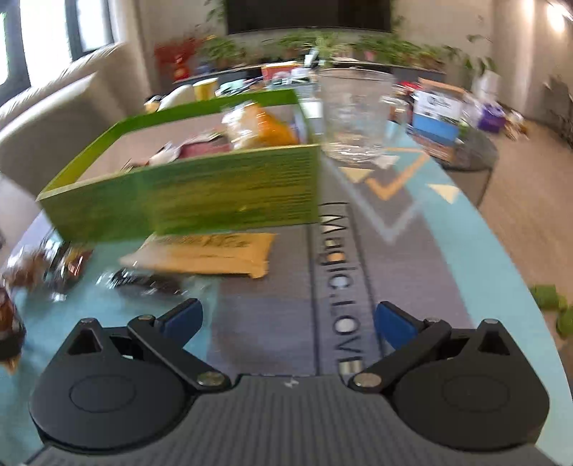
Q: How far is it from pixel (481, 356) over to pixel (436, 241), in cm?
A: Estimated: 16.0 cm.
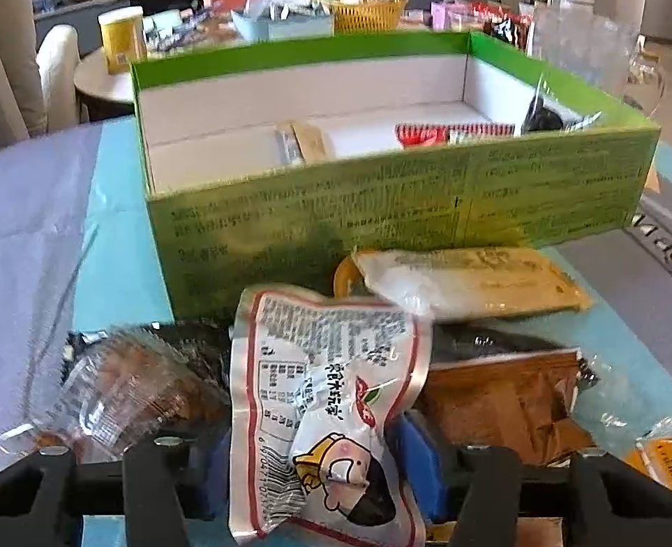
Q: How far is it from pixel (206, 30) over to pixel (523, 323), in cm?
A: Estimated: 101.9 cm.
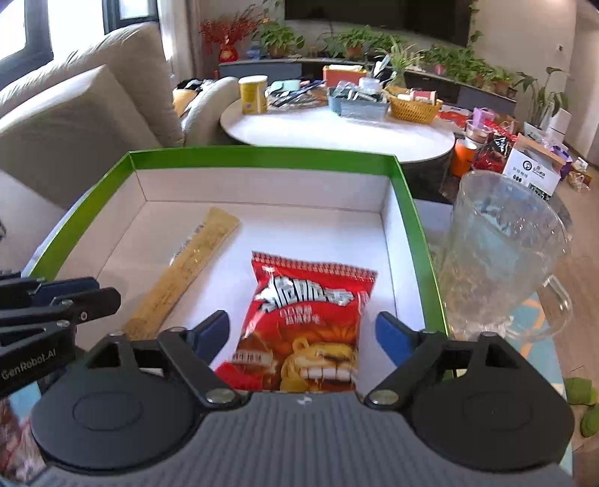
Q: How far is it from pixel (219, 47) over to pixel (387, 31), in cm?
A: Estimated: 137.7 cm.
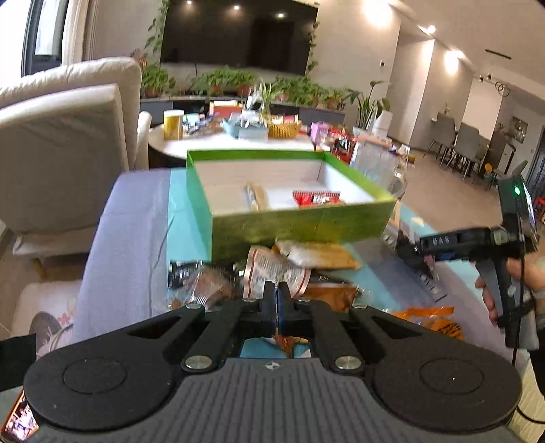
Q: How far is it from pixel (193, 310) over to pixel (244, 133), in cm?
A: Estimated: 103.1 cm.
